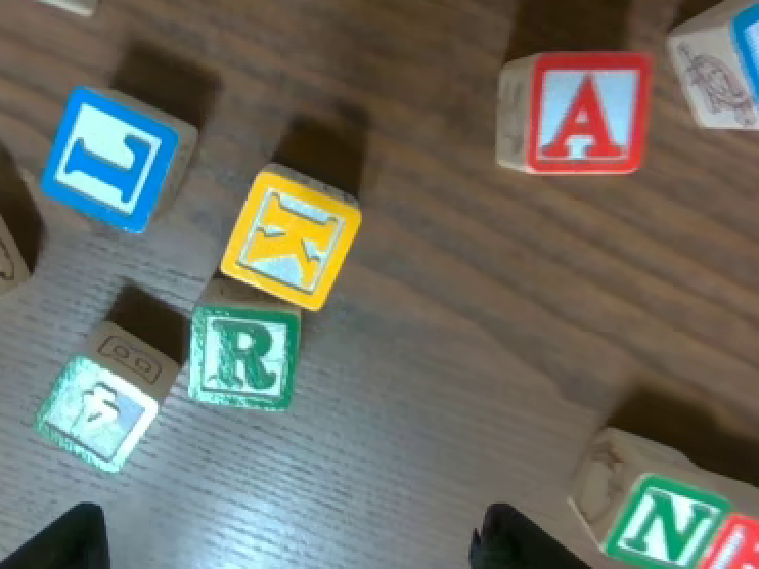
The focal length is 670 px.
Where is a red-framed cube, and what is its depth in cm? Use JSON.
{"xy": [573, 95], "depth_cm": 16.5}
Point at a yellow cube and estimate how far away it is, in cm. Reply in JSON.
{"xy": [301, 217], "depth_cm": 17.6}
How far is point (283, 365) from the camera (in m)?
0.19
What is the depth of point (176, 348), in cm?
22.0
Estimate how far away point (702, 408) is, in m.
0.22
